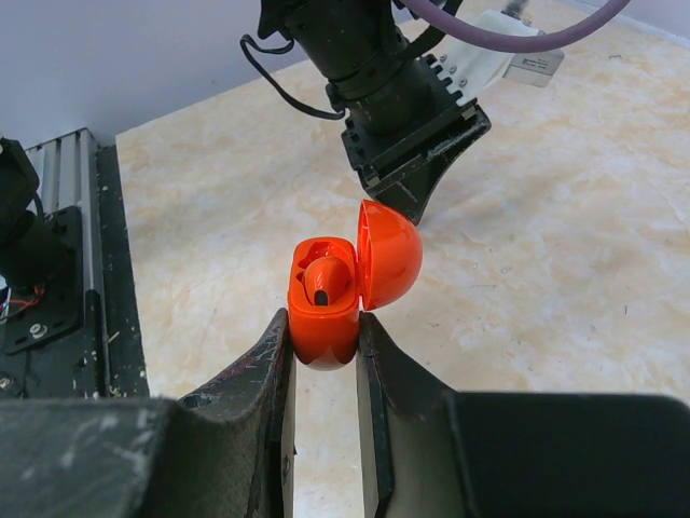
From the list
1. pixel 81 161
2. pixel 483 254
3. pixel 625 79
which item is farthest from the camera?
pixel 81 161

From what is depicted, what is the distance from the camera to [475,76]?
27.9cm

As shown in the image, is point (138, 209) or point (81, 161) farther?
point (81, 161)

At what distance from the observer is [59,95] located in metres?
0.616

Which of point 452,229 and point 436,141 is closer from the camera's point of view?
point 436,141

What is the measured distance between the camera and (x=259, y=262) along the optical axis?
16.25 inches

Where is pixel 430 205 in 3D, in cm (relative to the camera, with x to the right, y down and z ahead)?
(8.5, -5.7, 42.0)

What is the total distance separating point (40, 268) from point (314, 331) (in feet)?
1.390

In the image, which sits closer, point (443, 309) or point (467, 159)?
point (443, 309)

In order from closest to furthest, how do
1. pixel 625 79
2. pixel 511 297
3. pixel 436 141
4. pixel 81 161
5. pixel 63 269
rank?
pixel 436 141
pixel 511 297
pixel 63 269
pixel 625 79
pixel 81 161

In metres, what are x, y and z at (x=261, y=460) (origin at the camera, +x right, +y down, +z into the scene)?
(-0.014, 0.033, 0.070)

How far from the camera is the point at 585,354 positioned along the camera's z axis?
30.0cm

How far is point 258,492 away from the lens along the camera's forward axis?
2.63 inches

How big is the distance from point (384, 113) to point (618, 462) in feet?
0.900

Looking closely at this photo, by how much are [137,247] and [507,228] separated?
1.258 feet

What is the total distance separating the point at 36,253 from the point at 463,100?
41.4cm

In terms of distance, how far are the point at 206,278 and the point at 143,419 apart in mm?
395

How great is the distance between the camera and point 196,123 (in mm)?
609

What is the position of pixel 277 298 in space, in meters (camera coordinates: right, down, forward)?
(-0.061, 0.032, 0.381)

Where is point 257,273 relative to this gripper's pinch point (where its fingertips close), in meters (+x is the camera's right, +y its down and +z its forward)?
(-0.080, -0.010, 0.256)

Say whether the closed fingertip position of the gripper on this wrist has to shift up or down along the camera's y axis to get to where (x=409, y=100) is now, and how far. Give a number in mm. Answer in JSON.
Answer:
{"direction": "up", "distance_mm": 127}

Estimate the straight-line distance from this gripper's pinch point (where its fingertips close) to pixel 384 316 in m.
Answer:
0.205

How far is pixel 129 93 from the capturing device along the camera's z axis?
2.134 ft

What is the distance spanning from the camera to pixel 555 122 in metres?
0.469

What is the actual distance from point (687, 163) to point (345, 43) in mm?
361

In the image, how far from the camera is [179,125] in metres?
0.616

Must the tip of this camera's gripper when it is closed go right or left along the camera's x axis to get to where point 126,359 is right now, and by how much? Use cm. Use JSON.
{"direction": "left", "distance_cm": 19.4}
